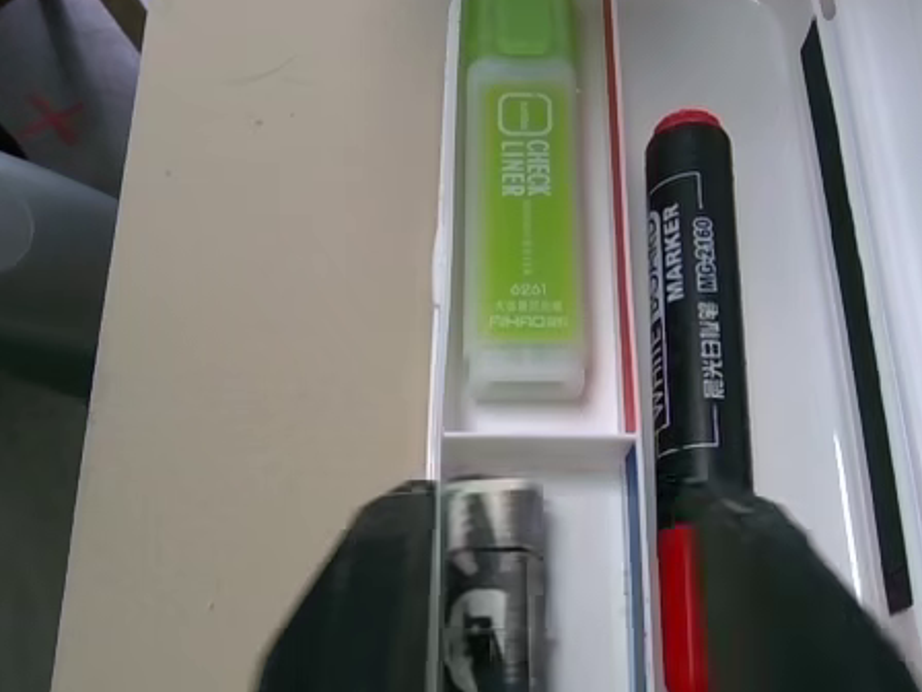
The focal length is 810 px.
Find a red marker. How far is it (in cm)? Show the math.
Location: (694, 410)
Edges: (654, 417), (749, 413)
Size in pixels = √((749 − 654)² + (417 − 413)²) = 95 px
Real size ≈ 1.7 cm
Depth = focal length × real size / size in pixels = 810 × 1.7 / 95 = 14.5 cm
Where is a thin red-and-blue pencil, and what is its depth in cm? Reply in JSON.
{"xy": [634, 590], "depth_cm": 14.8}
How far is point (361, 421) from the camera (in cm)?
16.3
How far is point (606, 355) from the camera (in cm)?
16.3
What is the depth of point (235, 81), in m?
0.191
